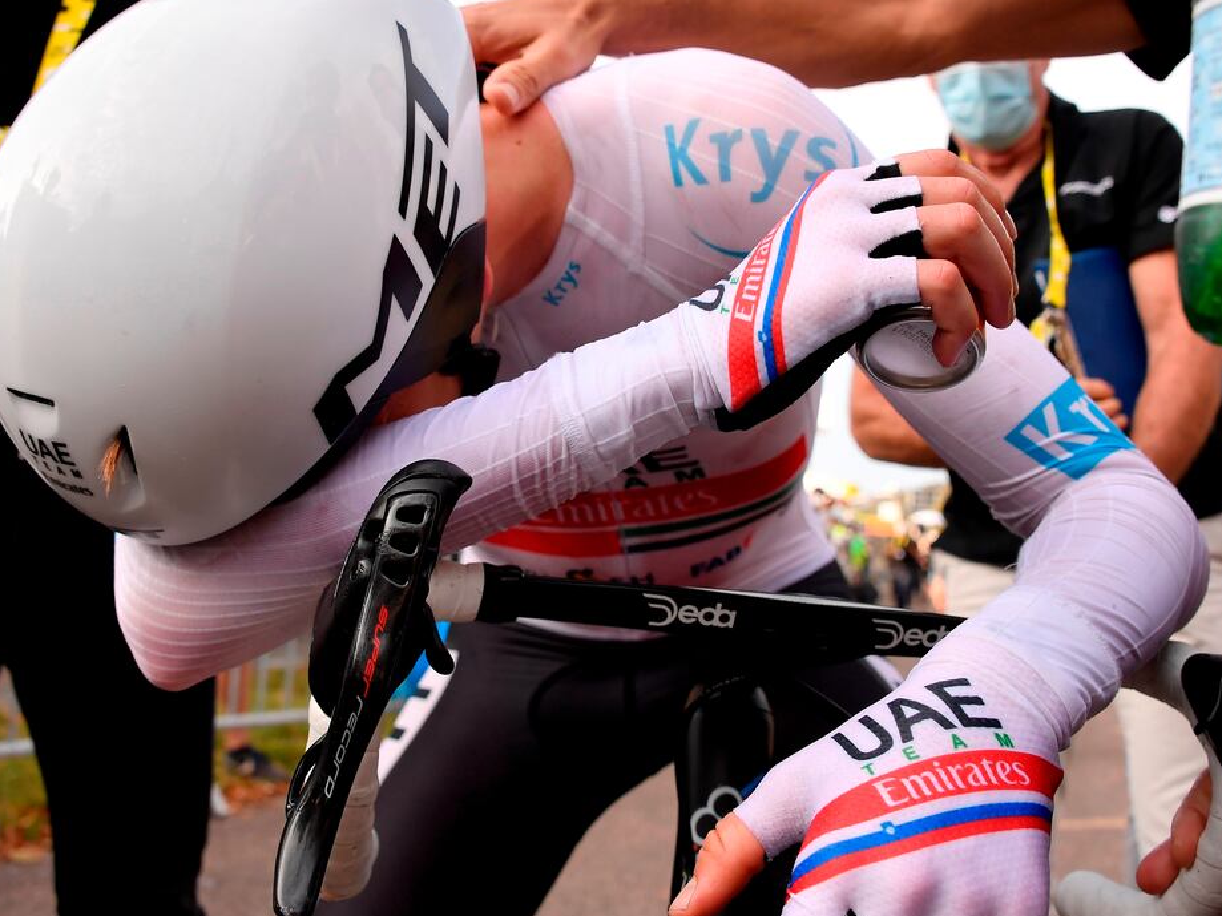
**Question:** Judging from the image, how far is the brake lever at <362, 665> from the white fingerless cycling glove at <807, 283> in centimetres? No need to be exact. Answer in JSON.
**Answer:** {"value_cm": 25}

